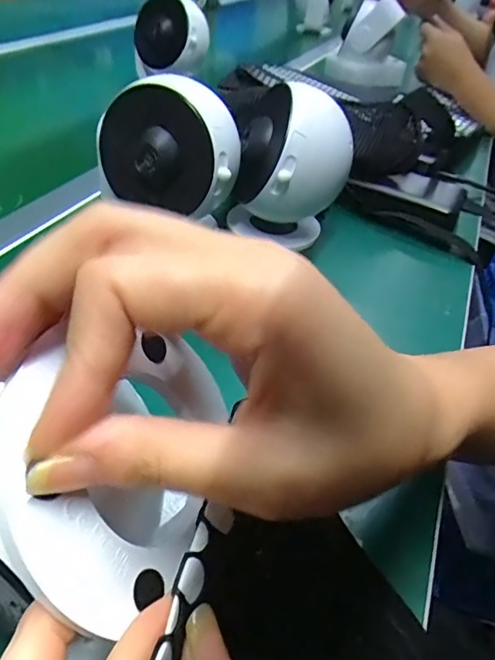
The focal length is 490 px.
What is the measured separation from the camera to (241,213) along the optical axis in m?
0.439

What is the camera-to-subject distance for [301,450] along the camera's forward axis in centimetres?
10.3

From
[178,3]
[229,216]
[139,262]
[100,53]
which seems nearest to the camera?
[139,262]

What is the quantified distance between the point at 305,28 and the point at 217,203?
1009 millimetres

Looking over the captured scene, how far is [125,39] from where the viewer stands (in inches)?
28.25

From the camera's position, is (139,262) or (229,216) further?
(229,216)

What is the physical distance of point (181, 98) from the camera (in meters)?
0.339

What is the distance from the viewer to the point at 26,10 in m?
1.283

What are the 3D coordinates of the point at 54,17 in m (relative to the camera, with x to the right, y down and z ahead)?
(-0.496, -0.805, 1.257)

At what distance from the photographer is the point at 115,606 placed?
111mm

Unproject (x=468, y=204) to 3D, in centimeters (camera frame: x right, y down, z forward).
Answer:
(23.9, -13.5, 52.8)

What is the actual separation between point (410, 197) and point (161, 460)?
457 millimetres

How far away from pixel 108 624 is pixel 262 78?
0.729 meters

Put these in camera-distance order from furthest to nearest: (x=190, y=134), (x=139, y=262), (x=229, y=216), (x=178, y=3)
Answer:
(x=178, y=3)
(x=229, y=216)
(x=190, y=134)
(x=139, y=262)

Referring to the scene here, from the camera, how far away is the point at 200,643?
105 millimetres

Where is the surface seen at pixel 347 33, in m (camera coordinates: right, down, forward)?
(0.162, -0.482, 0.794)

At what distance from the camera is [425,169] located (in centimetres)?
53.3

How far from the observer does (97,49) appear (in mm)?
733

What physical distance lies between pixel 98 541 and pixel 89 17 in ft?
4.675

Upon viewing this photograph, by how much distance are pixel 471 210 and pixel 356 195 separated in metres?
0.140

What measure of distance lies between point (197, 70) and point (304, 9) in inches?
25.99

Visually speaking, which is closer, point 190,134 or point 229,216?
point 190,134

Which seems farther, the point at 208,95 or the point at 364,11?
the point at 364,11
